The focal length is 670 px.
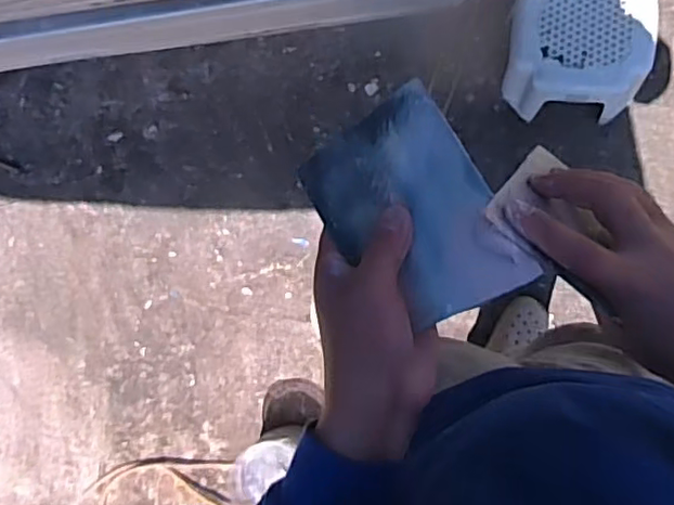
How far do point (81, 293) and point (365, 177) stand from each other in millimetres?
1394

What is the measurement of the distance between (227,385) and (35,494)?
593 mm

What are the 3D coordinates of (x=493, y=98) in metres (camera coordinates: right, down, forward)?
(0.356, -0.351, 1.524)

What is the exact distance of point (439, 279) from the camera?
0.393 m

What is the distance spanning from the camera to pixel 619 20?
132.3 cm

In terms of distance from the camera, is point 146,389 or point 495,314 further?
point 146,389

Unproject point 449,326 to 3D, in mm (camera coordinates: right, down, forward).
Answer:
(253, 168, 1512)

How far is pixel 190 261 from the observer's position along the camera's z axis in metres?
1.601

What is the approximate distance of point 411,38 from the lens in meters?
1.540

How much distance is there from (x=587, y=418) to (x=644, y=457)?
64 mm

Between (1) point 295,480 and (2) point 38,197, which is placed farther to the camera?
(2) point 38,197

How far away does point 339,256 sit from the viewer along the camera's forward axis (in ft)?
1.356

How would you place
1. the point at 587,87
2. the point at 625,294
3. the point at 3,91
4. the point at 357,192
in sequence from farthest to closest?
the point at 3,91 → the point at 587,87 → the point at 357,192 → the point at 625,294

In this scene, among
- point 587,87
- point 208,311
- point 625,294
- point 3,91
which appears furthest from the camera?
point 3,91

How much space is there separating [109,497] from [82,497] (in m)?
0.071

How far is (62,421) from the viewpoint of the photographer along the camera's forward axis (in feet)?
5.416

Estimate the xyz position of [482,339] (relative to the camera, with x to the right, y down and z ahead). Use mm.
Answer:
(313, 187, 1439)

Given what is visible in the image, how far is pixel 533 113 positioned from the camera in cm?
147.2

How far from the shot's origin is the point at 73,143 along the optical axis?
5.572 ft

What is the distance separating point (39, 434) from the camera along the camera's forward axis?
1.659 m

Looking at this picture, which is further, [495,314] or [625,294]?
[495,314]

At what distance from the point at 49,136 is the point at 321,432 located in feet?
5.126

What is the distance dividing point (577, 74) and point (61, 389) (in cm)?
137.4
